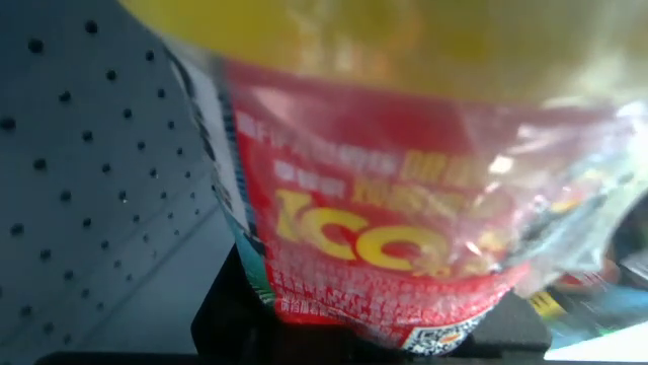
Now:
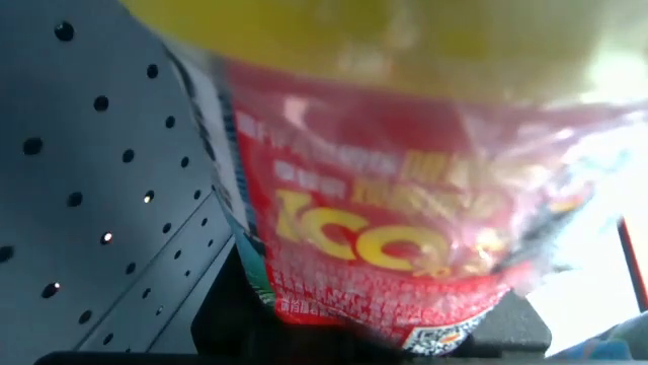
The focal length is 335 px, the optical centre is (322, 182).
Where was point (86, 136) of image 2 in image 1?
[152, 109]
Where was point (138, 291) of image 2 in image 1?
[166, 213]
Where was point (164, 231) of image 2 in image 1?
[186, 177]
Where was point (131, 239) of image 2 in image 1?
[166, 177]
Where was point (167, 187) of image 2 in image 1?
[192, 147]
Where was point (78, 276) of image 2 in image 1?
[136, 191]
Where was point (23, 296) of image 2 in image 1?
[110, 194]
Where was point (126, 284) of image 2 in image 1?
[160, 206]
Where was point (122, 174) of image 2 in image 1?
[167, 134]
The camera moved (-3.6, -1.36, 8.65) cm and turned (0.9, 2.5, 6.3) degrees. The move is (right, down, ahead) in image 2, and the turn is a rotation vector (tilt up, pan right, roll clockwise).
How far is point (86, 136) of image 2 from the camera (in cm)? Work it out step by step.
In image 1: (152, 109)
Lens distortion: small
Without the rotation = (152, 109) rotated by (-0.9, -2.5, -6.3) degrees = (127, 133)
Shift in x = 127 - 86 = 41 px
Pixels from centre = 127 - 322 = -195 px
Depth = (focal length × move right - pixels from centre × move ahead) / shift = (335 × (-3.6) - (-195) × 8.65) / 41 = (-1206 - (-1686.75)) / 41 = 480.75 / 41 = 11.7 cm
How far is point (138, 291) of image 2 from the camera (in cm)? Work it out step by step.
In image 1: (166, 213)
Lens distortion: small
Without the rotation = (166, 213) rotated by (-0.9, -2.5, -6.3) degrees = (152, 237)
Shift in y = 237 - 291 = -54 px
Pixels from centre = 237 - 182 = 55 px
Depth = (focal length × move down - pixels from centre × move ahead) / shift = (335 × (-1.36) - 55 × 8.65) / (-54) = (-455.6 - 475.75) / (-54) = -931.35 / (-54) = 17.2 cm
